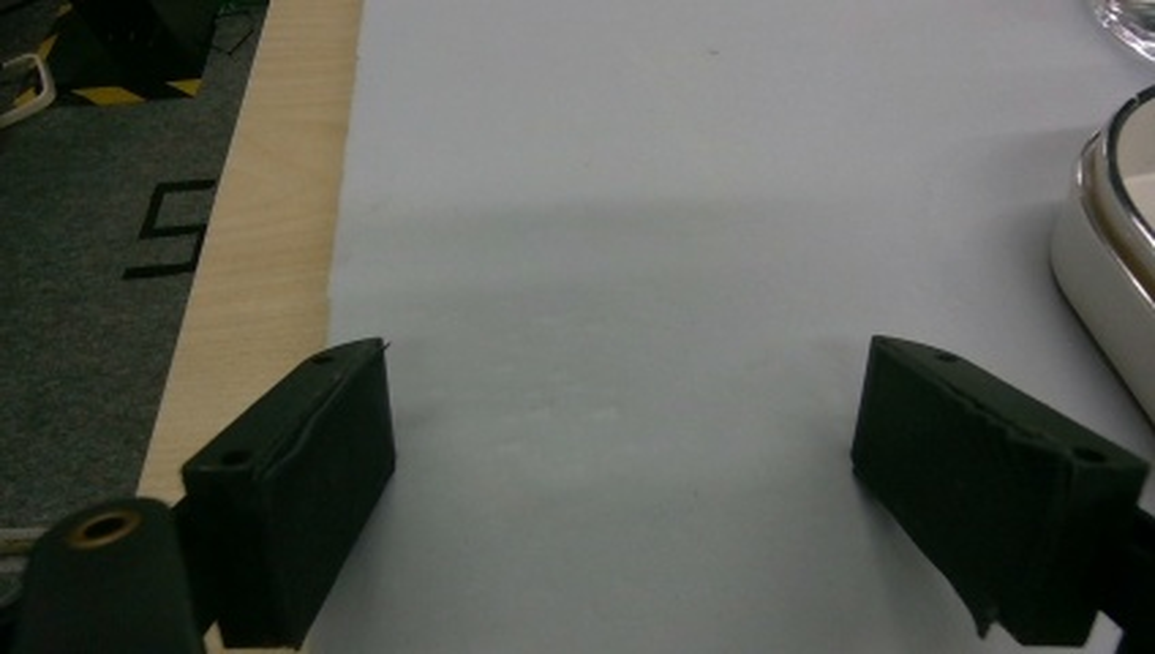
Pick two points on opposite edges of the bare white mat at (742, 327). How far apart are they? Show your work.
Real size: about 14.5 cm
Edges: (333, 327), (1077, 327)
Size in pixels = 1077 - 333 = 744 px
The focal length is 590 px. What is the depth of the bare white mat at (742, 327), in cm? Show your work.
Distance = focal length * real size / size in pixels = 590 * 14.5 / 744 = 11.5 cm
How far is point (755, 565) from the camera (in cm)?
9.4
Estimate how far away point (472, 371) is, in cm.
11.2
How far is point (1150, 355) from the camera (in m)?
0.098
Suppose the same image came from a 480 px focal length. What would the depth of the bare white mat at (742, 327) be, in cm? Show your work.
Distance = focal length * real size / size in pixels = 480 * 14.5 / 744 = 9.4 cm
